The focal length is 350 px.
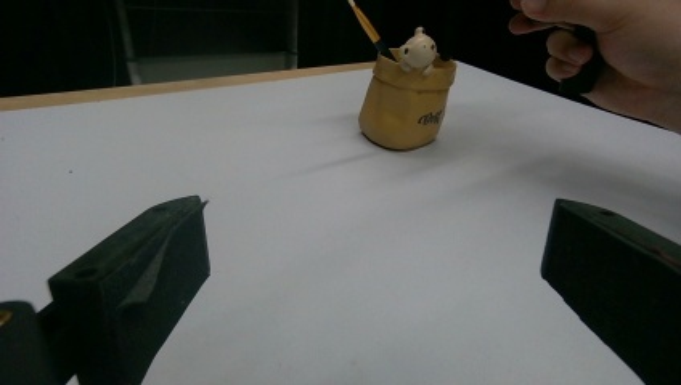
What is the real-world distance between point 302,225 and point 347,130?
16.1 cm

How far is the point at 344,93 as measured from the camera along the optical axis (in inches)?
17.91

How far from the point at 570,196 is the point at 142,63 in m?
1.659

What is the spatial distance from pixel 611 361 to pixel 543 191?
160 millimetres

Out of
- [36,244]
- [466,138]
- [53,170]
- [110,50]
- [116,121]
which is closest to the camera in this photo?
[36,244]

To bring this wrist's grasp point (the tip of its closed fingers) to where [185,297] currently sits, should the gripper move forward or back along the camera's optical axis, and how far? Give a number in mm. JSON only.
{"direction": "back", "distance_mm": 38}

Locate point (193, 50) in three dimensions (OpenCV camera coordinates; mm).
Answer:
(-664, -643, 1562)

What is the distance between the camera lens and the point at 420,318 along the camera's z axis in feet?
0.593

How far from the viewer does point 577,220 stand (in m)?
0.082

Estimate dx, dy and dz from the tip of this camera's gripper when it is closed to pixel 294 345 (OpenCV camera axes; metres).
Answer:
(-0.031, 0.063, 0.047)

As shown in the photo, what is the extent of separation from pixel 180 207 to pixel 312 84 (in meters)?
0.423

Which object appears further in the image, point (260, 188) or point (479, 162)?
point (479, 162)

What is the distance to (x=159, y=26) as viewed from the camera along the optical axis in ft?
4.762

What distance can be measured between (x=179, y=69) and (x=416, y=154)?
1.558 m

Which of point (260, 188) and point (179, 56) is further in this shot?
point (179, 56)

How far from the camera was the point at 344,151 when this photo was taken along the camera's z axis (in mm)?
321

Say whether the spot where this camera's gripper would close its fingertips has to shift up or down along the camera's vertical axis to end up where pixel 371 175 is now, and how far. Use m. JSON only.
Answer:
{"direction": "up", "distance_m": 0.022}

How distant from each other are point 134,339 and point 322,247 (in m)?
0.158

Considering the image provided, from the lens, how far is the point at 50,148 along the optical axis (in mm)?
272

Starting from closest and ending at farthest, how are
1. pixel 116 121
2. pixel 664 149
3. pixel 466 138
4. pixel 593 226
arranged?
pixel 593 226
pixel 116 121
pixel 466 138
pixel 664 149

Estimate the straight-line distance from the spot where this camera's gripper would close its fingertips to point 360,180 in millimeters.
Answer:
172

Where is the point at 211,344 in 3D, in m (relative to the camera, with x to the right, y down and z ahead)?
(-0.058, 0.068, 0.156)

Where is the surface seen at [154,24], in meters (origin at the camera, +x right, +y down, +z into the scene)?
(-0.773, -0.700, 1.438)

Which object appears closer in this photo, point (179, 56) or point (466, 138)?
point (466, 138)

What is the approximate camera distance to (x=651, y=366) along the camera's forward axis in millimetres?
67

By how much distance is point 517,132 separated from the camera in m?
0.406

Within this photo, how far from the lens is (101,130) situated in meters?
0.304
